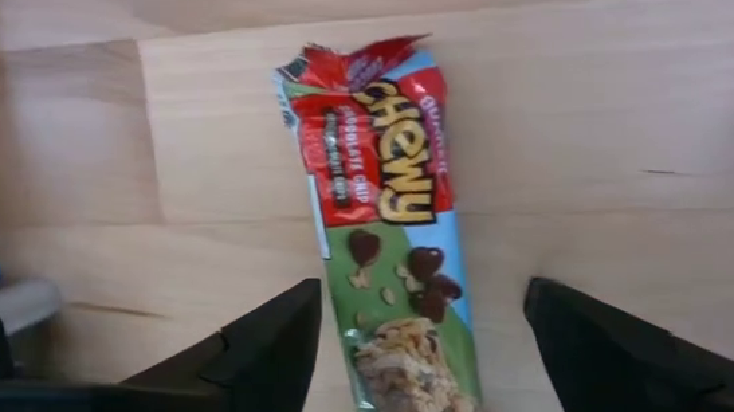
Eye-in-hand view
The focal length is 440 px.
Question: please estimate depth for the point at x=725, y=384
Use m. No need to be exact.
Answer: 0.05 m

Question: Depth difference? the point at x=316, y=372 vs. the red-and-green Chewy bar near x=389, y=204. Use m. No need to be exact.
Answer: 0.03 m

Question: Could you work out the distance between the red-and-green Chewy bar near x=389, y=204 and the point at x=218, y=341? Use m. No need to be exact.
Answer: 0.04 m

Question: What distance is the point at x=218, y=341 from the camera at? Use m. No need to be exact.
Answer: 0.07 m

